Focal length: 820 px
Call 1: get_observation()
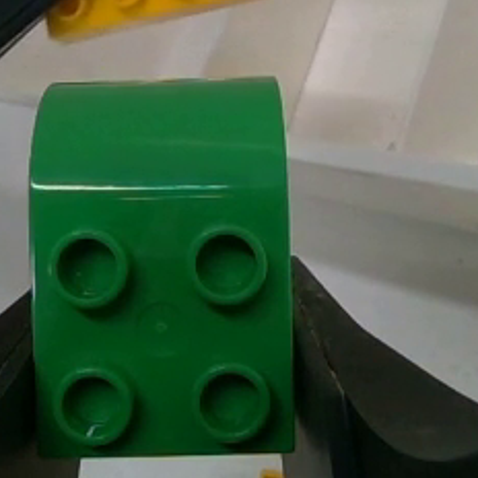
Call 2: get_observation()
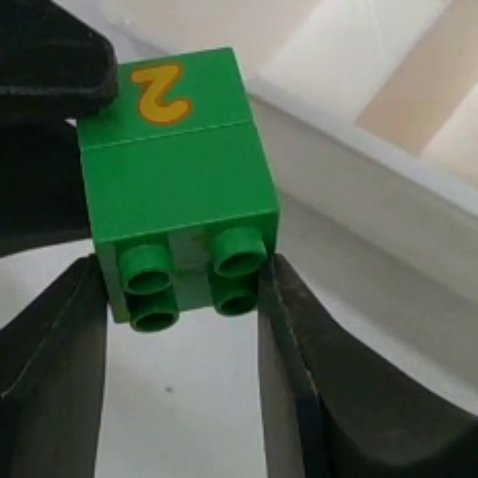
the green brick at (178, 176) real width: 3 cm
